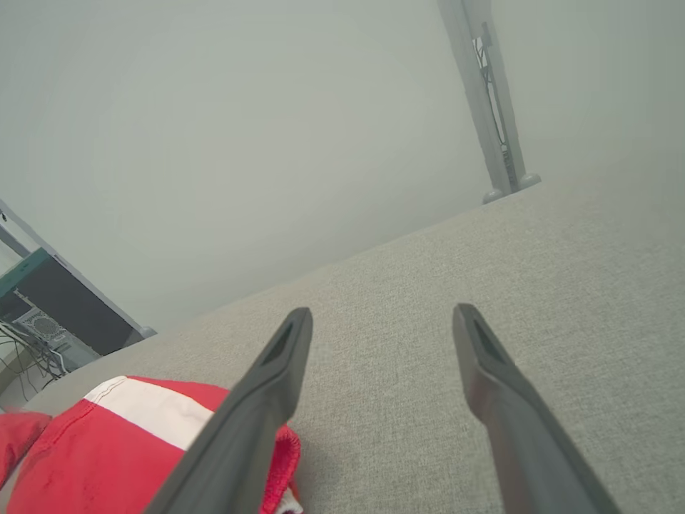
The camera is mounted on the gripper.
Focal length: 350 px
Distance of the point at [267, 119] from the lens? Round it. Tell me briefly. Roughly 65 centimeters.
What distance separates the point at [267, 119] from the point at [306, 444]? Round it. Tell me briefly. Approximately 57 centimeters.
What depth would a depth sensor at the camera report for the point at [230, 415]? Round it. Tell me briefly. Estimated at 7 centimeters.
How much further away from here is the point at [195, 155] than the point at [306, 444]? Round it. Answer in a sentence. The point at [195, 155] is 47 centimeters farther back.
